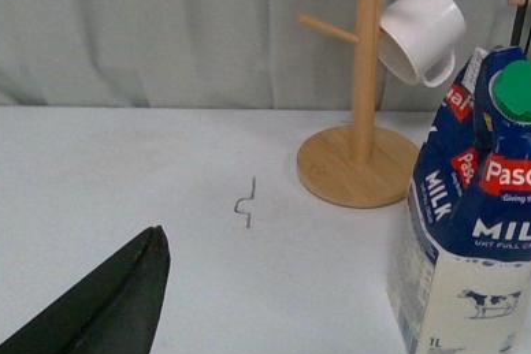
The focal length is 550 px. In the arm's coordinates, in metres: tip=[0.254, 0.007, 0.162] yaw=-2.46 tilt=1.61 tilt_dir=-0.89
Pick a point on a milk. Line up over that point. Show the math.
Milk: at (475, 219)
Going straight down, the gripper lands: below the picture
Error right in the picture ~ 0.070 m
Error up in the picture ~ 0.148 m
Picture right, in the arm's axes = (cos(yaw), sin(yaw)) = (cos(-2.46), sin(-2.46)) = (-0.777, -0.630)
Picture up, in the arm's axes = (-sin(yaw), cos(yaw)) = (0.630, -0.777)
Move = error right * picture right + error up * picture up = 0.070 * (-0.777, -0.630) + 0.148 * (0.630, -0.777) = (0.039, -0.159) m
Target = tip + move = (0.254, 0.007) + (0.039, -0.159) = (0.293, -0.152) m
Distance to move = sqrt(0.039**2 + (-0.159)**2) = 0.164 m
Lined up to begin with (within 0.02 m)? 0.164 >= 0.02, so no
